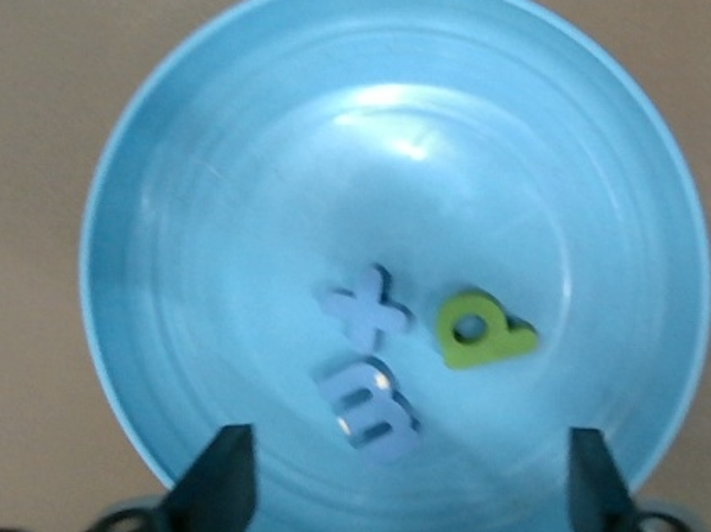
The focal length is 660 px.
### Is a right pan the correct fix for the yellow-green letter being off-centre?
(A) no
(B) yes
(B) yes

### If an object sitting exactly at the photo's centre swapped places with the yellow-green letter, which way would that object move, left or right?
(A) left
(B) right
(B) right

